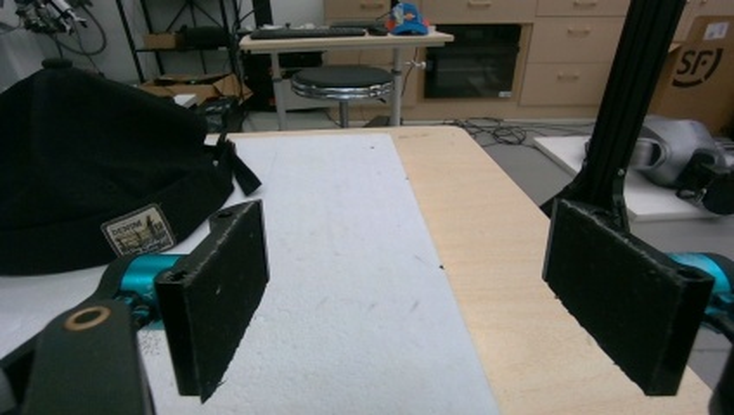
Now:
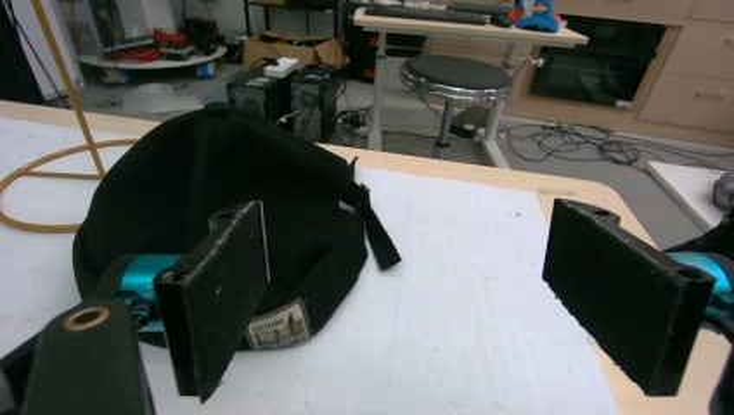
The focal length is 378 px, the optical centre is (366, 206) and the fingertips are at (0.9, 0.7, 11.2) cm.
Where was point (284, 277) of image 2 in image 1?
[138, 190]
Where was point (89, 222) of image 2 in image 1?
out of view
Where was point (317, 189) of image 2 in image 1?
[176, 137]
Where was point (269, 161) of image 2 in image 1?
[118, 109]
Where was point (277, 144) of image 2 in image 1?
[121, 92]
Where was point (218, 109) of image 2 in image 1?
[57, 63]
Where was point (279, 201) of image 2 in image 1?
[133, 142]
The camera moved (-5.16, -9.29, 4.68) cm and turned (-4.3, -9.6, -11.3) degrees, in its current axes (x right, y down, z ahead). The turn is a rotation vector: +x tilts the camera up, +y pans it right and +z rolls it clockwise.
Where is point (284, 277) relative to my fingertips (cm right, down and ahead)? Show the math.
Same point in image 1: (138, 190)
Lens distortion: small
With the camera's turn undone = (138, 190) rotated by (4.3, 9.6, 11.3) degrees = (225, 128)
Parallax in y = 128 - 277 = -149 px
Pixels from centre = 128 - 206 = -78 px
Depth = (focal length * move down - pixels from centre * move ahead) / parallax = (378 * (-9.29) - (-78) * 4.68) / (-149) = (-3511.62 - (-365.04)) / (-149) = -3146.58 / (-149) = 21.1 cm
Right of the camera = (x - centre x) * depth / focal length = (284 - 366) * 21.1 / 378 = -4.6 cm
Down from the camera = (y - centre y) * depth / focal length = (277 - 206) * 21.1 / 378 = 4.0 cm
From the fingertips = (right, down, depth) - fingertips = (-4.6, 4.0, 21.1) - (0.9, 0.7, 11.2) = (-5.5, 3.3, 9.9) cm
Is that point where the fingertips would close? no
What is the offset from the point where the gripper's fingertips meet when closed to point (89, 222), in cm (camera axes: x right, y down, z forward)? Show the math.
Same point in image 1: out of view, so can't triangulate
Estimated depth ~ 23.5 cm
Right of the camera ~ -17.5 cm
Down from the camera ~ 1.0 cm
From the fingertips = (right, down, depth) - fingertips = (-17.5, 1.0, 23.5) - (0.9, 0.7, 11.2) = (-18.4, 0.3, 12.3) cm
Is that point where the fingertips would close? no
